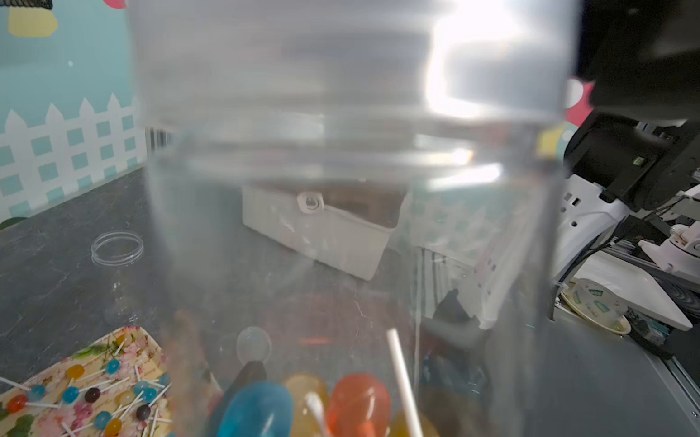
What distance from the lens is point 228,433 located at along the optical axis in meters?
0.07

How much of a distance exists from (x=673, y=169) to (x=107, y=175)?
966mm

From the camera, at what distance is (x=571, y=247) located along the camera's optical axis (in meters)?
0.36

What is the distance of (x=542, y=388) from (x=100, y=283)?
0.73 m

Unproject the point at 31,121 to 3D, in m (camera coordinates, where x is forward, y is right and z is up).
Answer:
(0.510, -0.555, 0.159)

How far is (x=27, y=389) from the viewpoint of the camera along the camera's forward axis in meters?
0.33

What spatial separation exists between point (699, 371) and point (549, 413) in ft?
1.56

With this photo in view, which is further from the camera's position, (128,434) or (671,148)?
(128,434)

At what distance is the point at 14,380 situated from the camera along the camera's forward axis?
0.34 m

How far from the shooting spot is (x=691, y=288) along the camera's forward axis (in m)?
0.99

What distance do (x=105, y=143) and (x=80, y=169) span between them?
7.3cm

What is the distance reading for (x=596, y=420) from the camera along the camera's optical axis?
51.1cm

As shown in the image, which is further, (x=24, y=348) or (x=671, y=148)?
(x=24, y=348)

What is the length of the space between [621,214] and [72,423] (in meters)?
0.62

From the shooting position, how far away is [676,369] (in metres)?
0.67

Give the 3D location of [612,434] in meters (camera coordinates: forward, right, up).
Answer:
(0.501, 0.416, -0.321)

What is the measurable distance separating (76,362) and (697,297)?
1.51 meters

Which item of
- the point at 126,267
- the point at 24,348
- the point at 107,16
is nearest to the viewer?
the point at 24,348

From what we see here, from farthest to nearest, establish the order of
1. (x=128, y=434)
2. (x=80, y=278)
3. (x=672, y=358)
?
(x=672, y=358) → (x=80, y=278) → (x=128, y=434)

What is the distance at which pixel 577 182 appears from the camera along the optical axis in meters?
0.35

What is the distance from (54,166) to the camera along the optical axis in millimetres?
571

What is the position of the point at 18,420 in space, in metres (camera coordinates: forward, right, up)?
(0.309, -0.340, -0.194)
